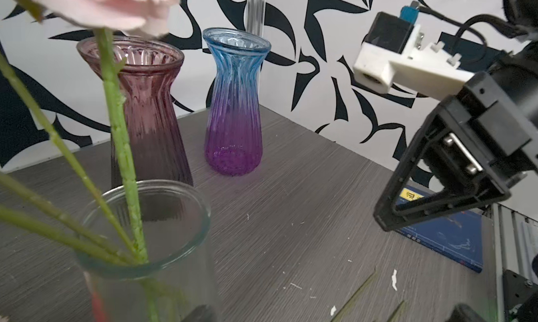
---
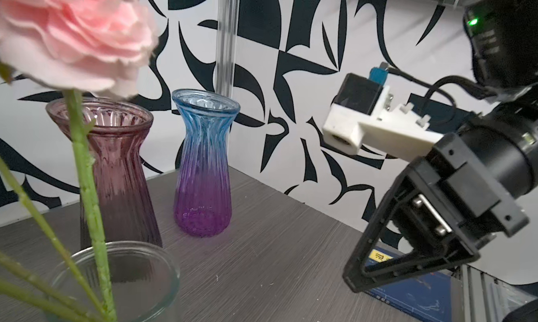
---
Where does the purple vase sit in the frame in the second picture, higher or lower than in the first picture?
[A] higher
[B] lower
[B] lower
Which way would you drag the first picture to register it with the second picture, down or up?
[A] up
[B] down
[B] down
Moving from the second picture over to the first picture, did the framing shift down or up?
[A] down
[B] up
[A] down
